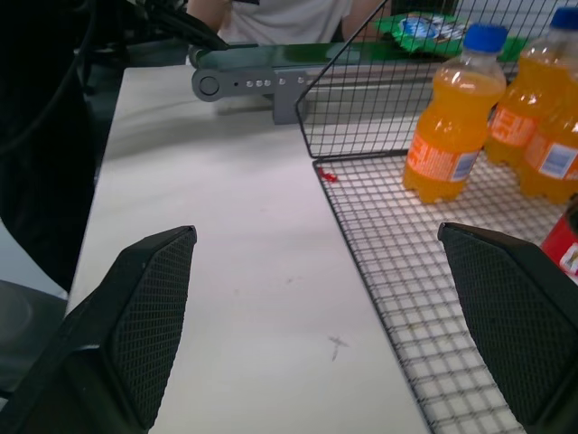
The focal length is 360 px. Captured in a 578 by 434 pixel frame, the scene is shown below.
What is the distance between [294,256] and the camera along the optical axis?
0.301m

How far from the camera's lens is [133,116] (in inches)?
18.91

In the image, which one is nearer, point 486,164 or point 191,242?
point 191,242

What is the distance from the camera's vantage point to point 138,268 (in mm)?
69

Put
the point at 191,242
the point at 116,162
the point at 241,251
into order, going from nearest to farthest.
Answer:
the point at 191,242 < the point at 241,251 < the point at 116,162

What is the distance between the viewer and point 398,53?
0.488 metres

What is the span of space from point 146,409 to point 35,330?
13.68 inches

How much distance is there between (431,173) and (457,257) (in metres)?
0.264

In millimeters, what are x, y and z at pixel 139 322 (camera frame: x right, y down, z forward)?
(-27, 20, 65)

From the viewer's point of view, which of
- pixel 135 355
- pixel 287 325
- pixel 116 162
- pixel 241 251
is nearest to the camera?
pixel 135 355

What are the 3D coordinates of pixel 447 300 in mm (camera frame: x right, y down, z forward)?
(124, 64, 270)

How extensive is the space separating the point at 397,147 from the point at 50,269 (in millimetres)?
810

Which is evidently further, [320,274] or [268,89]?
[268,89]

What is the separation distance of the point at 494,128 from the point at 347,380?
13.12 inches

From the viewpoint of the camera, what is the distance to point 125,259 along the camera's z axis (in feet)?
0.238

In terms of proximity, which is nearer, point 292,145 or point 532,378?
point 532,378

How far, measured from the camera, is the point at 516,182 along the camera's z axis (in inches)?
15.35

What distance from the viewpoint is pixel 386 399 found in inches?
8.49

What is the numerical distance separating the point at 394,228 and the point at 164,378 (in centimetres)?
28.4

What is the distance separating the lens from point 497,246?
76mm

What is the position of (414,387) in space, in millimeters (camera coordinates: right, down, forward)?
(81, 107, 221)

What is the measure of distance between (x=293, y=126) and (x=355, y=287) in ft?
0.861

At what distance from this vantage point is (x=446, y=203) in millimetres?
357
